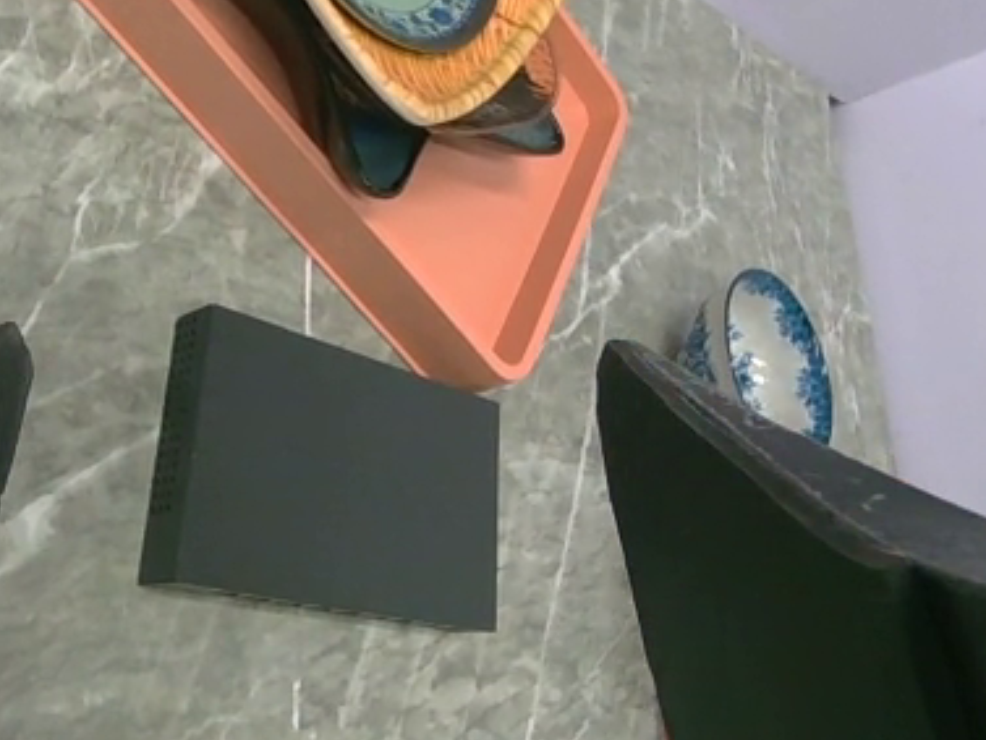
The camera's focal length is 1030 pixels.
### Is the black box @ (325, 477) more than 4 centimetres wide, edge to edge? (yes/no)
yes

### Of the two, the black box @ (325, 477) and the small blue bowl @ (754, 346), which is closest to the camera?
Weighing the black box @ (325, 477) against the small blue bowl @ (754, 346) for camera distance, the nearer is the black box.

